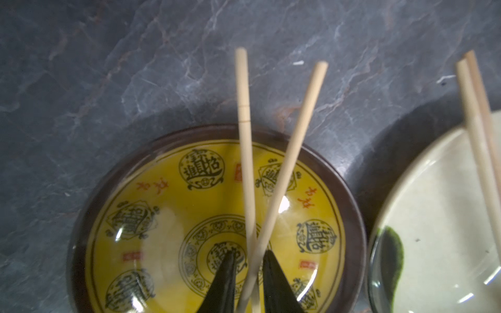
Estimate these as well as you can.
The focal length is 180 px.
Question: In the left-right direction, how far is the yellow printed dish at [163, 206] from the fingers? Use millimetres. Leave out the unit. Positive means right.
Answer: -45

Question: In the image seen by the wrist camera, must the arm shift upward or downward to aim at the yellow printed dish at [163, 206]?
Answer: up

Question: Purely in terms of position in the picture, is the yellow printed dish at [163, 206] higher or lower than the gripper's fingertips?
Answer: higher

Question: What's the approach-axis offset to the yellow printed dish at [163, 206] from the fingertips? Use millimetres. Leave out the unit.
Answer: 9

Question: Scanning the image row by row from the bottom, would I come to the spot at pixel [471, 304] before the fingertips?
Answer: yes

